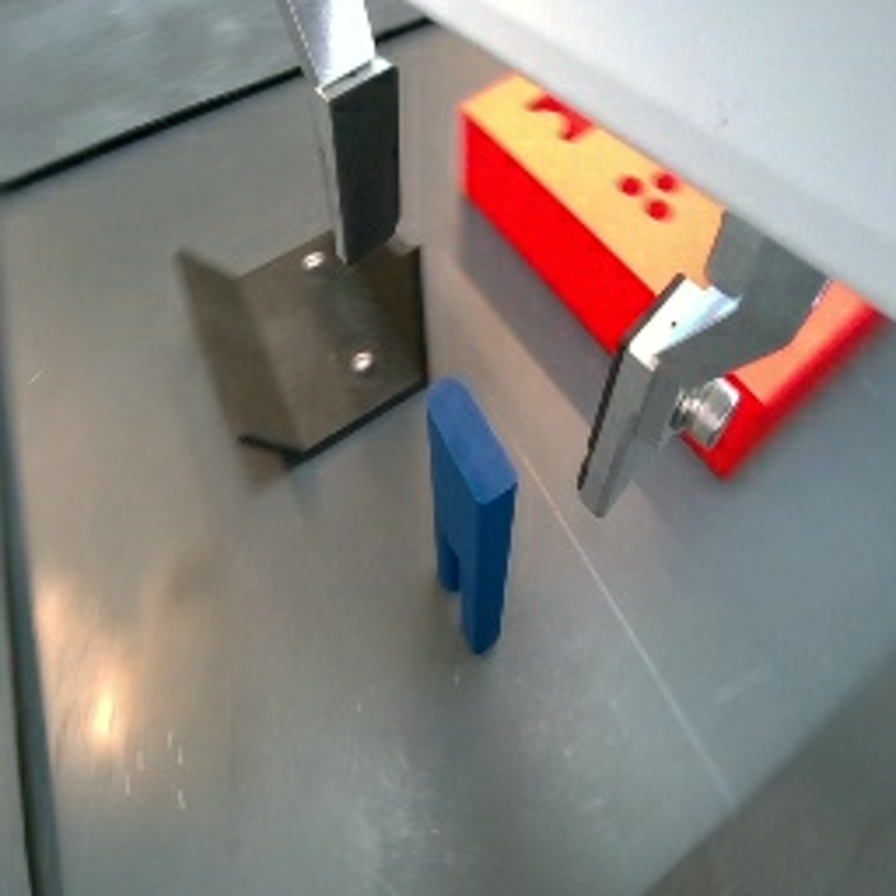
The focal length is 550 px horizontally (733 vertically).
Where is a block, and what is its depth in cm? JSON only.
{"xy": [474, 481], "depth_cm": 16.9}
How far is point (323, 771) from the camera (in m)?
0.228
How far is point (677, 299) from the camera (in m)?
0.102
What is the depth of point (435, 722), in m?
0.235
